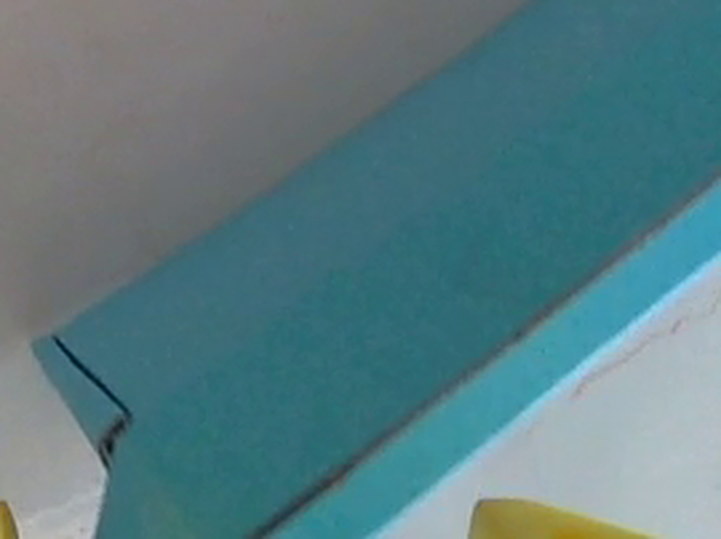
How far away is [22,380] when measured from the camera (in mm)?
237

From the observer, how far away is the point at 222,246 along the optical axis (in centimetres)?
22.2

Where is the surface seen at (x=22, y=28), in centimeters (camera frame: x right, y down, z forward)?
(-7.6, -5.4, 22.7)

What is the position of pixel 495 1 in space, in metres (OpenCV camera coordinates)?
(0.034, -0.069, 0.270)

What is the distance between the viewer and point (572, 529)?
0.088m

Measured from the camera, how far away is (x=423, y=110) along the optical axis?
0.761ft

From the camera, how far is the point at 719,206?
12.4 centimetres

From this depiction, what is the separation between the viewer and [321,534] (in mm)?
108

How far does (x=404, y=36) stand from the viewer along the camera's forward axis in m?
0.262

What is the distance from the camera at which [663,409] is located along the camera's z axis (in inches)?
11.99

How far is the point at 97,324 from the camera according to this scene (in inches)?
8.64
